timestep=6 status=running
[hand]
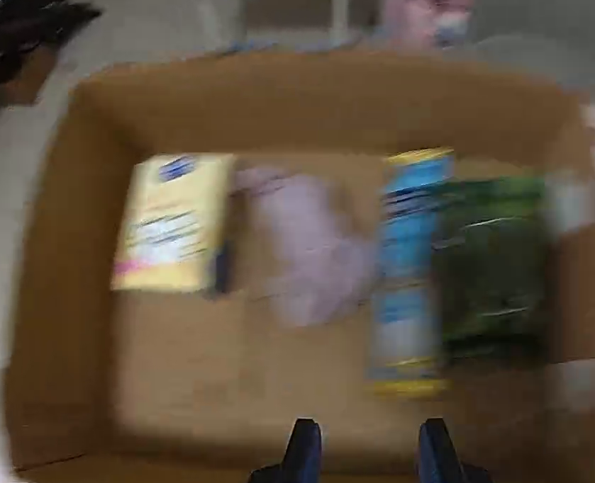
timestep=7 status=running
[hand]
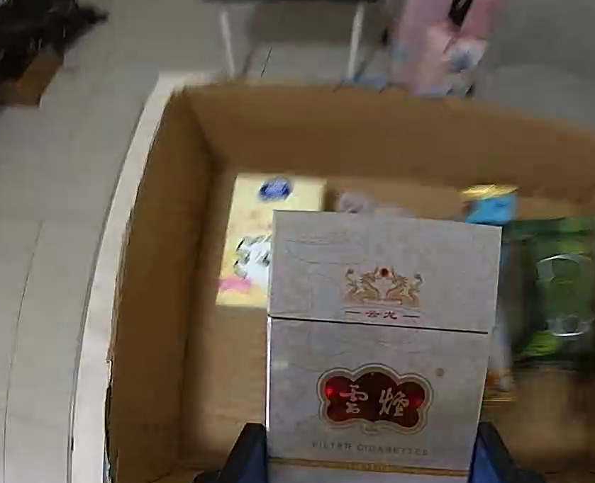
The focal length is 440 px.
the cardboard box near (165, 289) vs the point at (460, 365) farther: the cardboard box near (165, 289)
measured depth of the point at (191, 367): 30cm
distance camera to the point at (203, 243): 33cm
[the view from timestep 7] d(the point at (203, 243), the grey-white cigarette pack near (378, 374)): 26cm
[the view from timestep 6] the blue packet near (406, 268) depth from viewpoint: 27cm
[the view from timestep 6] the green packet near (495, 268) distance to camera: 25cm
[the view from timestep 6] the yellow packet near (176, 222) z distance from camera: 27cm
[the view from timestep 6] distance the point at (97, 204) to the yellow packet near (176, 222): 8cm
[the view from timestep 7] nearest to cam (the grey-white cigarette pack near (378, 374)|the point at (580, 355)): the grey-white cigarette pack near (378, 374)
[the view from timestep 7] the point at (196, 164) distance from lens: 31cm
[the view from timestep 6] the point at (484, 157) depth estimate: 31cm
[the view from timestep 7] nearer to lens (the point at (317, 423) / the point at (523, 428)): the point at (317, 423)
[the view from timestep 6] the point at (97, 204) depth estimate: 30cm
